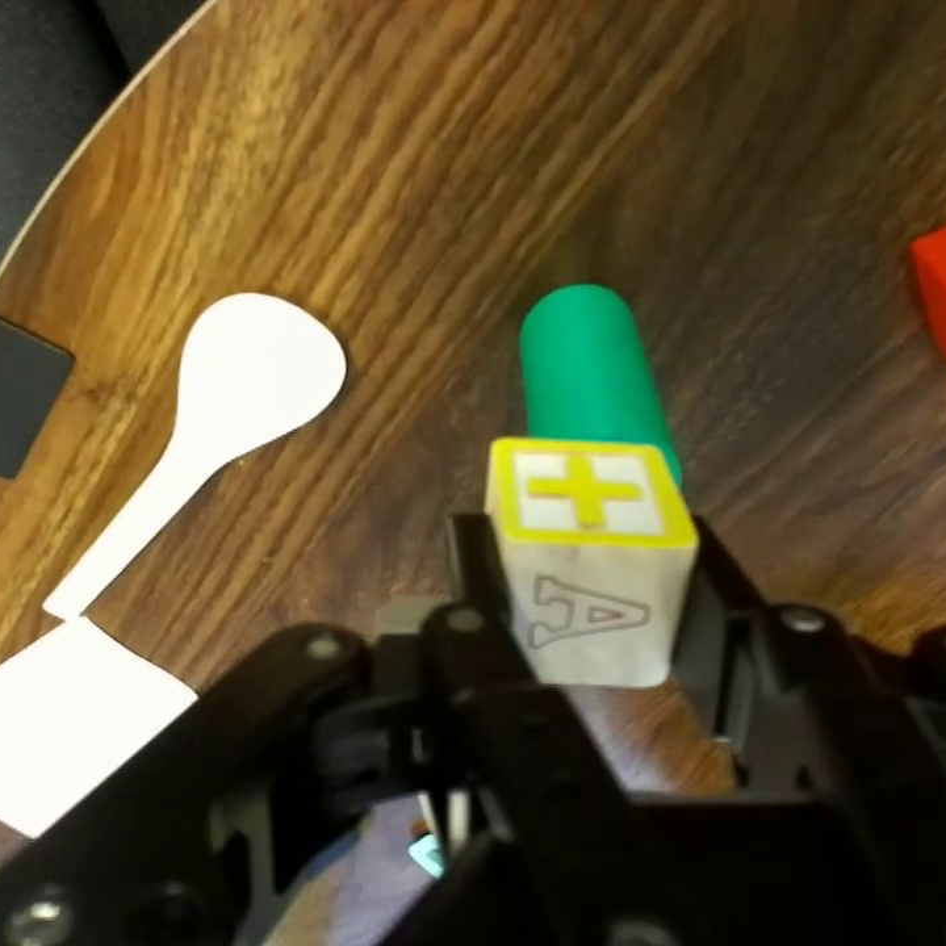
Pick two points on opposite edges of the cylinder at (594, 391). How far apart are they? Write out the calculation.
True size ≈ 2.7 cm
Opposite edges: (527, 412), (650, 374)
Size in pixels = sqrt((650 - 527)^2 + (412 - 374)^2) = 129 px
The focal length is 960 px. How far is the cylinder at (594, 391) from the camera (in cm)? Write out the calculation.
Depth = focal length * true size / size in pixels = 960 * 2.7 / 129 = 20.1 cm
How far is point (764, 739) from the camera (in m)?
0.119
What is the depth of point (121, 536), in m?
0.276
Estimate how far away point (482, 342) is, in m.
0.240
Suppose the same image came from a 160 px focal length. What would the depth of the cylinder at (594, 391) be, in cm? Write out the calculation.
Depth = focal length * true size / size in pixels = 160 * 2.7 / 129 = 3.3 cm
